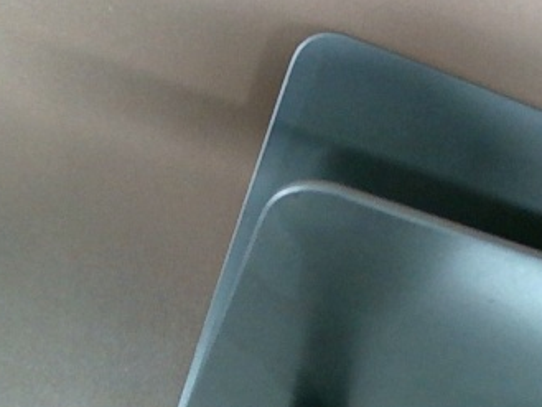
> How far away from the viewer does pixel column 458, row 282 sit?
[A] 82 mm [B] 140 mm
[B]
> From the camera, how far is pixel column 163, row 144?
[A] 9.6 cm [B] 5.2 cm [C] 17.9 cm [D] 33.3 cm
[C]
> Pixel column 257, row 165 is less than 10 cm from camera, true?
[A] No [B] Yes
[A]
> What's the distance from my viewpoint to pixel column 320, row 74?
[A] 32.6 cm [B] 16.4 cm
[B]
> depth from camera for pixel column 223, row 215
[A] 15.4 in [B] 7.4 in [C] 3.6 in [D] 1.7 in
[B]
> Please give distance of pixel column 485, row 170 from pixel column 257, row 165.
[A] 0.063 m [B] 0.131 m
[A]
